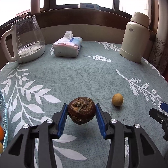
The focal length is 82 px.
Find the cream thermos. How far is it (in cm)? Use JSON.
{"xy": [135, 38], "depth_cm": 24.3}
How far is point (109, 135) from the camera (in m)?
0.062
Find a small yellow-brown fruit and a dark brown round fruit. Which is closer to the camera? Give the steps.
Small yellow-brown fruit: at (117, 99), depth: about 14.9 cm
Dark brown round fruit: at (82, 110), depth: about 10.2 cm
Compare the depths: 10.2 < 14.9
Answer: dark brown round fruit
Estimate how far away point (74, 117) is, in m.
0.101
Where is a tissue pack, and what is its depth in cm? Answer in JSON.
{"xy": [68, 47], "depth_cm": 26.3}
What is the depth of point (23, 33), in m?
0.207
